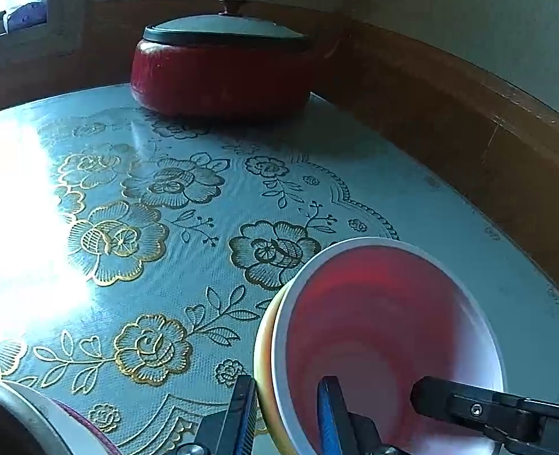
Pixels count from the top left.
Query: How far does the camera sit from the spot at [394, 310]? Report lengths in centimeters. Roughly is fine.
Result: 17 cm
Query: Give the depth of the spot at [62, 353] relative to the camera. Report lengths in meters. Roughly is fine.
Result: 0.20 m
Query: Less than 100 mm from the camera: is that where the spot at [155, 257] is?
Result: Nope
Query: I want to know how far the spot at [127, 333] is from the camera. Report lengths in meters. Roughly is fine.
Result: 0.23 m
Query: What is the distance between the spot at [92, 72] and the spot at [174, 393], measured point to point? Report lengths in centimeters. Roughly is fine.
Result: 132 cm
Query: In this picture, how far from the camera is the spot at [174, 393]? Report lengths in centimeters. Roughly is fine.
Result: 20 cm
